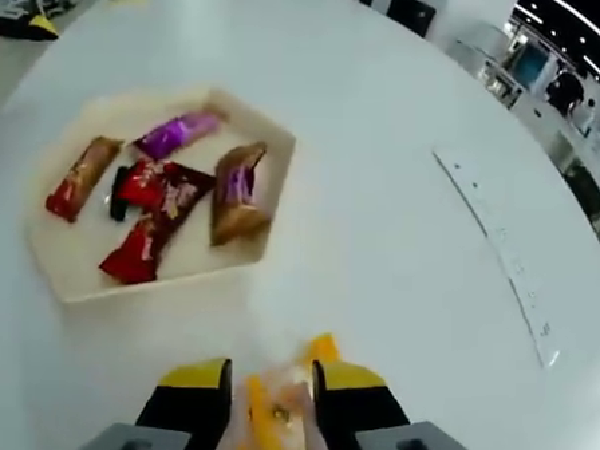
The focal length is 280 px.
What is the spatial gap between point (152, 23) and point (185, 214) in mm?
538

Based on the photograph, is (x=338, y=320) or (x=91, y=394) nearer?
(x=91, y=394)

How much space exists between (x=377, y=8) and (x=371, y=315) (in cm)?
340.5

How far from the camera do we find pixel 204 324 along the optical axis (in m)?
0.154

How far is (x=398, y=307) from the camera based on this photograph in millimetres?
193

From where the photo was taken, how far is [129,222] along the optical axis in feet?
0.552

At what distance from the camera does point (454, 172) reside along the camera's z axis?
31.7 centimetres

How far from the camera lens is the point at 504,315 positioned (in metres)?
0.215

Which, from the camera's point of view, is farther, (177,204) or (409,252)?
(409,252)

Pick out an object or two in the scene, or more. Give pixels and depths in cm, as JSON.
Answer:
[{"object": "tray", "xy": [64, 276], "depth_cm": 14.1}, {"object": "counter", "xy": [411, 263], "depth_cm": 21.9}, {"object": "snack", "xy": [275, 430], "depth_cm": 11.8}]

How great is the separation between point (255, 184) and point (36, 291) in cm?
18.5

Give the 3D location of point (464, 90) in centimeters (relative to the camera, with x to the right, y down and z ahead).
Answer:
(42.6, -34.5, 58.0)

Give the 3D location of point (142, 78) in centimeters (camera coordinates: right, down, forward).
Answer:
(-19.5, -19.2, 28.7)

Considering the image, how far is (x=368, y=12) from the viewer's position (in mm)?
942

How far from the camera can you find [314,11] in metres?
0.680

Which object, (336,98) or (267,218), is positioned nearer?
(267,218)

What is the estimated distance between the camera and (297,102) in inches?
12.35

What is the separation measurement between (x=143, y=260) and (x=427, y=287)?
0.681ft
